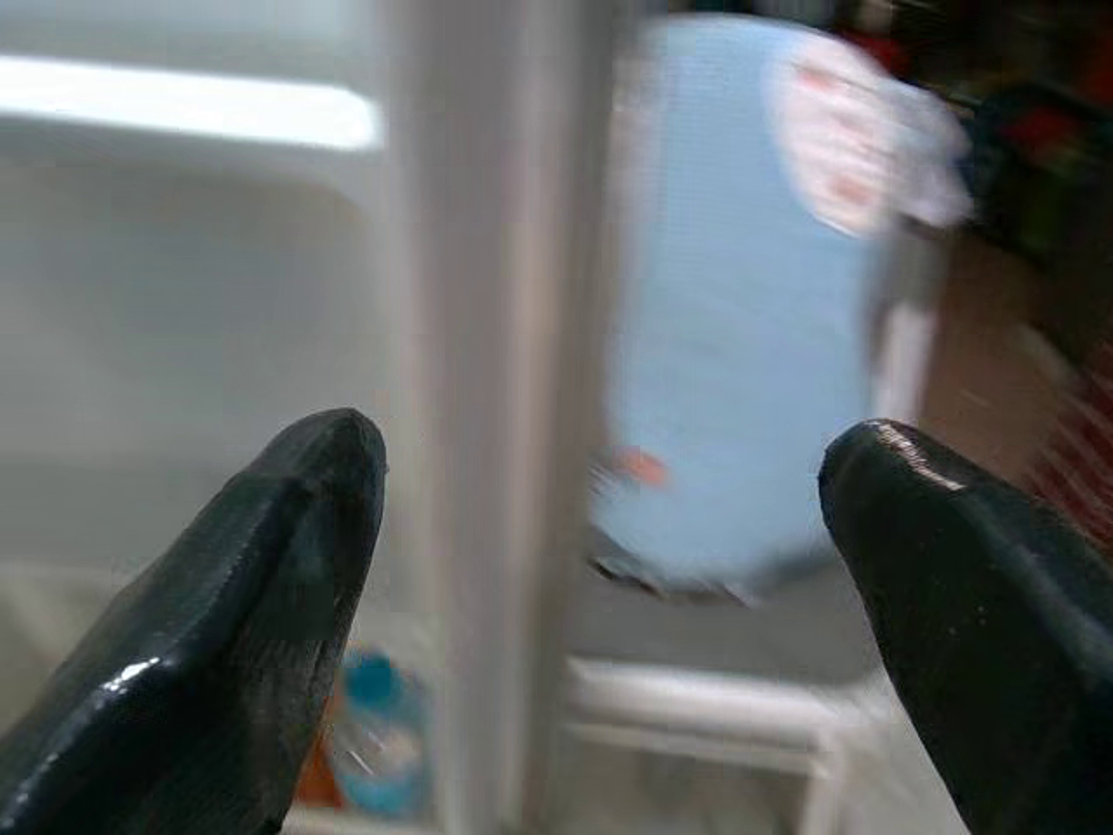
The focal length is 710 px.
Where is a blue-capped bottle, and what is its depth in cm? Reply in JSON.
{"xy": [376, 740], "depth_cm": 44.2}
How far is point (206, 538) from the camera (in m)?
0.066
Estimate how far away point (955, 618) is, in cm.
7.3
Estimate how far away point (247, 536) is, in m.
0.066
